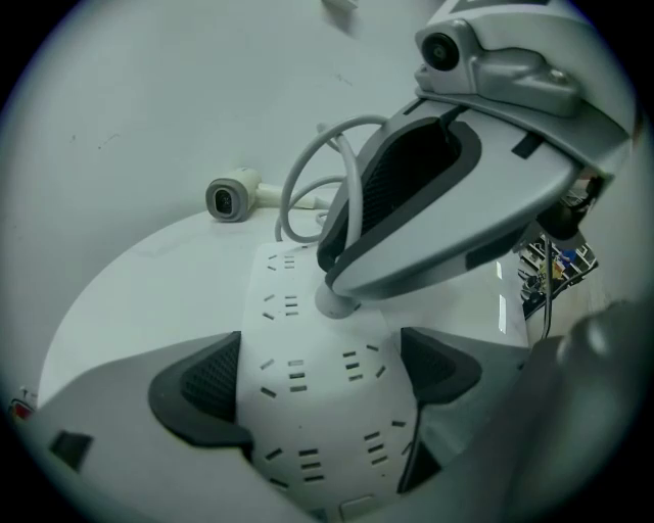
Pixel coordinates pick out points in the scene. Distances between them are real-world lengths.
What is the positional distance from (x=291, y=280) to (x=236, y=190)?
17.8cm

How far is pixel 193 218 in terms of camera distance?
230mm

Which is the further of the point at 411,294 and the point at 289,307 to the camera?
the point at 411,294

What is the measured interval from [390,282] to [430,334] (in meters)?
0.033

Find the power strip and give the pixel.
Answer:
(308, 410)

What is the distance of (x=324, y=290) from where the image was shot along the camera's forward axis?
0.094 metres

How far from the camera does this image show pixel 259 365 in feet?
0.214

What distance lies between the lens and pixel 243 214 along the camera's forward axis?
8.87 inches

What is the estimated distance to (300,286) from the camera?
10.9 centimetres

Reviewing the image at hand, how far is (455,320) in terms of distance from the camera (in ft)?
0.424

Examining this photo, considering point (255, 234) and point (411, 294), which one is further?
point (255, 234)

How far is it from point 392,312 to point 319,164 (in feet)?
1.332

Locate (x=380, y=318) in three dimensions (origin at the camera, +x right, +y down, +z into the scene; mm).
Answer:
(36, 38, 95)

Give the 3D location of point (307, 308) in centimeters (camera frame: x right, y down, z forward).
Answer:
(-1.2, 3.1, 9.5)

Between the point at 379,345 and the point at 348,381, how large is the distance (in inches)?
1.08

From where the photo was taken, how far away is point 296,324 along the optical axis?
3.41 inches

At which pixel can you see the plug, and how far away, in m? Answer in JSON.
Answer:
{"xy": [332, 303], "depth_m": 0.090}

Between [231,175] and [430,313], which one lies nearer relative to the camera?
[430,313]

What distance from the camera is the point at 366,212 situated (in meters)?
0.099
